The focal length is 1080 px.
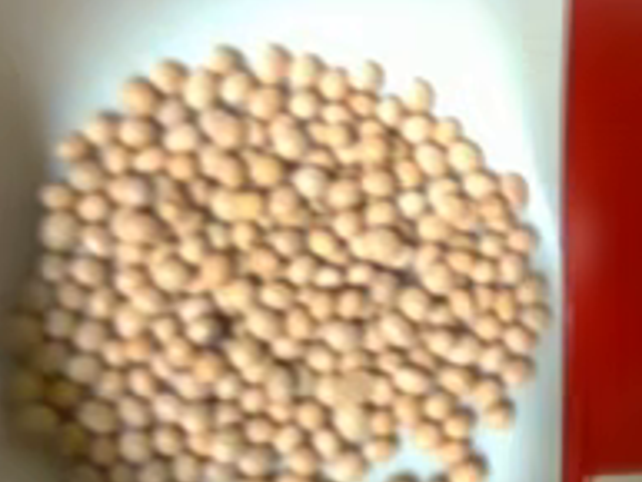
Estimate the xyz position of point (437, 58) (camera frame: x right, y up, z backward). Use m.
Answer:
(0.025, 0.038, -0.232)

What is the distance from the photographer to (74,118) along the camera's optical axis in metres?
0.228

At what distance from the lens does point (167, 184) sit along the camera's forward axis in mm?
228

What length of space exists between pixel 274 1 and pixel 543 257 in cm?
7.9

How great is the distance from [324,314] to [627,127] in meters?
0.145

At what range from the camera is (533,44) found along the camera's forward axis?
214mm

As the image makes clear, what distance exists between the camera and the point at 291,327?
0.752 ft

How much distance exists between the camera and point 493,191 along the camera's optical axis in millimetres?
239

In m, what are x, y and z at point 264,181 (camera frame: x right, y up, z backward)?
(-0.010, 0.012, -0.231)

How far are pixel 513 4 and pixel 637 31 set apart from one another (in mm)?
119

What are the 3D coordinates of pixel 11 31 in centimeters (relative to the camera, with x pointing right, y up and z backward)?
(-5.0, 3.5, -20.2)

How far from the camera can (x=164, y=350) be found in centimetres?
22.4

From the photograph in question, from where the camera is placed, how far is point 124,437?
225 millimetres

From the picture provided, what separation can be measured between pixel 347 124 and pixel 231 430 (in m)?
0.069

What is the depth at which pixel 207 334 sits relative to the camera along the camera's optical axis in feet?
0.732

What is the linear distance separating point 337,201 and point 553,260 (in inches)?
1.99

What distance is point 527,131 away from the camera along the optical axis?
0.232 metres

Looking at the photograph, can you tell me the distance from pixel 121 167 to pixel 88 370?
1.59 inches
